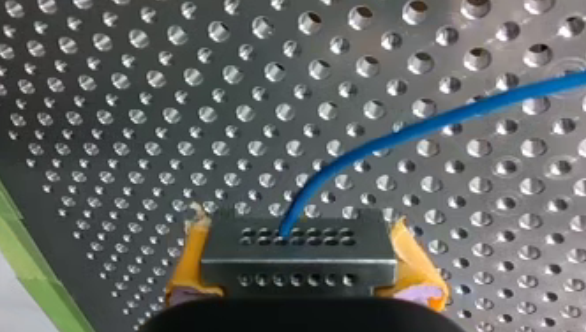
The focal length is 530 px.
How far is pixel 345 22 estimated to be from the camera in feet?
0.660

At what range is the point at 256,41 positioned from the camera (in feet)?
0.714

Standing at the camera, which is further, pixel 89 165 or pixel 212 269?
pixel 89 165

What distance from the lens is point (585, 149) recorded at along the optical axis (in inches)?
8.07

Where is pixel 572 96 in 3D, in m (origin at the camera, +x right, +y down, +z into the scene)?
(0.101, -0.025, 0.193)

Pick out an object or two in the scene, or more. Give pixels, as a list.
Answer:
- blue cable (458, 113)

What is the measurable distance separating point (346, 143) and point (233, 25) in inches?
2.78

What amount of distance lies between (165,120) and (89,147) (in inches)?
2.29

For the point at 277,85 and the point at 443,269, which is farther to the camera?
the point at 443,269

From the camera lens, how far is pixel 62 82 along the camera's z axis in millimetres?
266

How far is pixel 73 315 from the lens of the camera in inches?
16.87

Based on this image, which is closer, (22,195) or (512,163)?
(512,163)

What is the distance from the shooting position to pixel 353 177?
24.8 centimetres

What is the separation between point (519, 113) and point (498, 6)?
0.044m

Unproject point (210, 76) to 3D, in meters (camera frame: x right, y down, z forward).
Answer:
(-0.036, -0.040, 0.236)

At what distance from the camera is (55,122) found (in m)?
0.287

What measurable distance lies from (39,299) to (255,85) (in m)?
0.305

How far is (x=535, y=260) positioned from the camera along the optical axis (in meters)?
0.247
